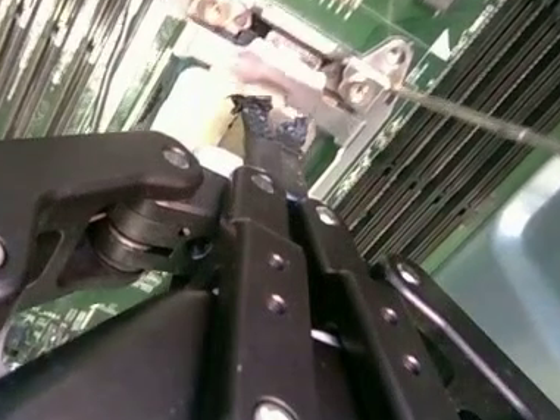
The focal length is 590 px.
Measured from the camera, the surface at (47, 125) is 16.6 cm away.
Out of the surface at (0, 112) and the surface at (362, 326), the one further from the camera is the surface at (0, 112).
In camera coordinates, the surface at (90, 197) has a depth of 9.0 cm.
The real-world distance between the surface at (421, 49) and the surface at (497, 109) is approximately 3.1 cm.
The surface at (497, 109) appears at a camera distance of 17.8 cm.
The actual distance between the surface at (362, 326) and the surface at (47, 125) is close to 11.8 cm.
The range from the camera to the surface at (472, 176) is 19.2 cm.
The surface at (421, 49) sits 16.6 cm from the camera.
